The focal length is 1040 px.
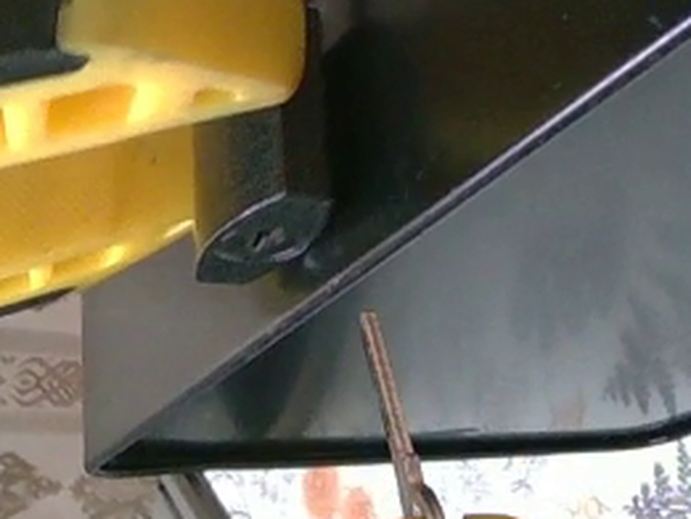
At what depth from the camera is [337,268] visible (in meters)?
0.13

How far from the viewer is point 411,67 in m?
0.12

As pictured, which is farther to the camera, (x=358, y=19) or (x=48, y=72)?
(x=358, y=19)

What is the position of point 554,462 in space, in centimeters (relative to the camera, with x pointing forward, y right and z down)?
(35.9, 7.3, 7.0)

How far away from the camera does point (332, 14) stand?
13.6 centimetres

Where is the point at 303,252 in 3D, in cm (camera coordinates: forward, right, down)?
(13.4, -0.5, -0.1)

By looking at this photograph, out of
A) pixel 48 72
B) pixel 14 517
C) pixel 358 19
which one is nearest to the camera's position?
pixel 48 72

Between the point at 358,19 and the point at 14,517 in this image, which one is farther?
the point at 14,517

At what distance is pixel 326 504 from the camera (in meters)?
0.50

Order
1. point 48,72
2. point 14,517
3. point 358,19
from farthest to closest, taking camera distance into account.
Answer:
point 14,517 → point 358,19 → point 48,72

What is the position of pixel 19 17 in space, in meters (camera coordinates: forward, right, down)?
(0.094, -0.029, -0.022)

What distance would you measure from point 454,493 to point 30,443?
358 mm

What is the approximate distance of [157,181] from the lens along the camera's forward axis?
15.7 cm

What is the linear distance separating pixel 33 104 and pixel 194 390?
7.6cm

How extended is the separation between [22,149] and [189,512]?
1.896 ft

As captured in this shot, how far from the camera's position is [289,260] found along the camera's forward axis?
0.449ft

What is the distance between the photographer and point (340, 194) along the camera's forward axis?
128mm

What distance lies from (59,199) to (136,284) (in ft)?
0.13

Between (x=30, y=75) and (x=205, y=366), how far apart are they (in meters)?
0.07

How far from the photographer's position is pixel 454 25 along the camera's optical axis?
0.11 m

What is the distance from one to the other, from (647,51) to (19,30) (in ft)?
0.18

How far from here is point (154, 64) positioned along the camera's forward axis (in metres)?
0.10
